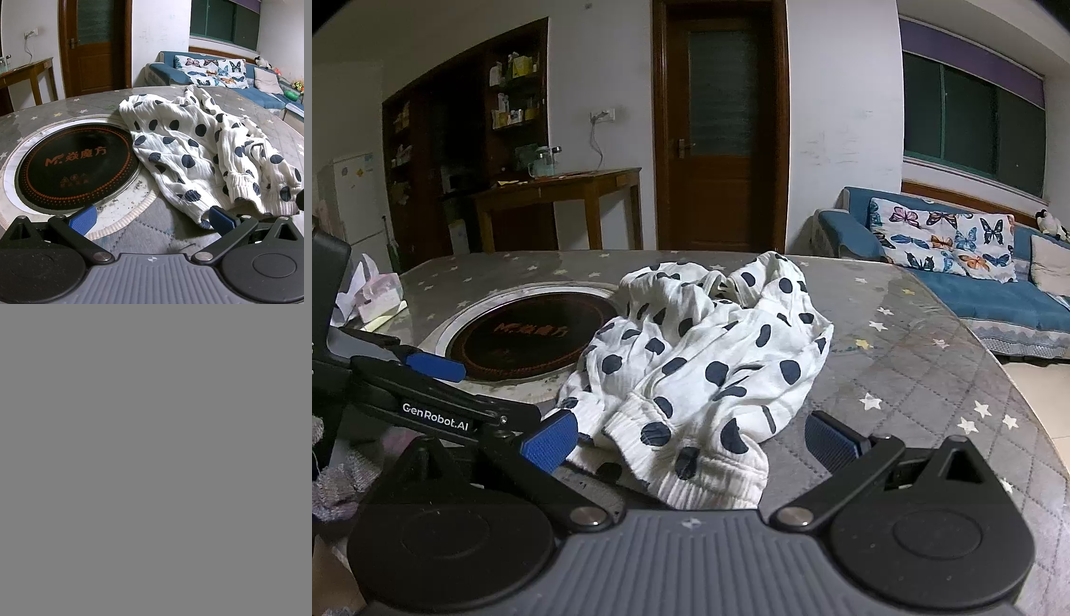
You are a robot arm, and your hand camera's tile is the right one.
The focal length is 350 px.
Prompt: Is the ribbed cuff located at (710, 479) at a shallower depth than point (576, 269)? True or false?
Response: True

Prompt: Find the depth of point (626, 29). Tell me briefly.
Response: Its depth is about 167 cm.

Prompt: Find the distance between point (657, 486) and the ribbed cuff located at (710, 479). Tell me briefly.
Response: The distance is about 3 cm.

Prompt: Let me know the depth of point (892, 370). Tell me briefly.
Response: It's about 31 cm away.

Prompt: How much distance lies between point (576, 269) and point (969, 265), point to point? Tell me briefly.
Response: Close to 209 cm.

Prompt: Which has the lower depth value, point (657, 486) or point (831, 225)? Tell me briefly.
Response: Point (657, 486), it seems.

